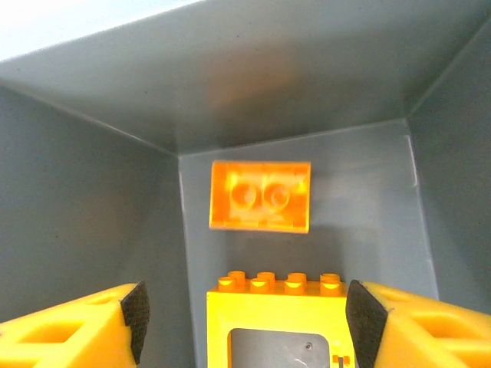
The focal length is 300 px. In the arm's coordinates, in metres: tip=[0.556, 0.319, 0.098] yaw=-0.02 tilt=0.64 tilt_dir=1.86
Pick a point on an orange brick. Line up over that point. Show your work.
Orange brick: at (261, 195)
Going straight down, the gripper lands at: (272, 273)
Gap right in the picture ≈ -0.004 m
Gap up in the picture ≈ 0.038 m
Picture right, in the arm's axes = (cos(yaw), sin(yaw)) = (cos(-0.02), sin(-0.02)) = (1.000, -0.020)
Picture up, in the arm's axes = (-sin(yaw), cos(yaw)) = (0.020, 1.000)
Move = gap right · picture right + gap up · picture up = -0.004 · (1.000, -0.020) + 0.038 · (0.020, 1.000) = (-0.003, 0.038) m
Target = tip + move = (0.556, 0.319) + (-0.003, 0.038) = (0.553, 0.357) m
Length of the move = √((-0.003)² + 0.038²) = 0.038 m
Lined up to begin with (within 0.02 m)? 0.038 ≥ 0.02, so no
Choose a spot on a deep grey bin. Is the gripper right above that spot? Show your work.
Deep grey bin: at (306, 84)
Going straight down, the gripper lands at: (272, 273)
Gap right in the picture ≈ 0.021 m
Gap up in the picture ≈ 0.070 m
Picture right, in the arm's axes = (cos(yaw), sin(yaw)) = (cos(-0.02), sin(-0.02)) = (1.000, -0.020)
Picture up, in the arm's axes = (-sin(yaw), cos(yaw)) = (0.020, 1.000)
Move = gap right · picture right + gap up · picture up = 0.021 · (1.000, -0.020) + 0.070 · (0.020, 1.000) = (0.022, 0.070) m
Target = tip + move = (0.556, 0.319) + (0.022, 0.070) = (0.578, 0.389) m
Length of the move = √(0.022² + 0.070²) = 0.073 m
Lined up (within 0.02 m)? 0.073 ≥ 0.02, so no
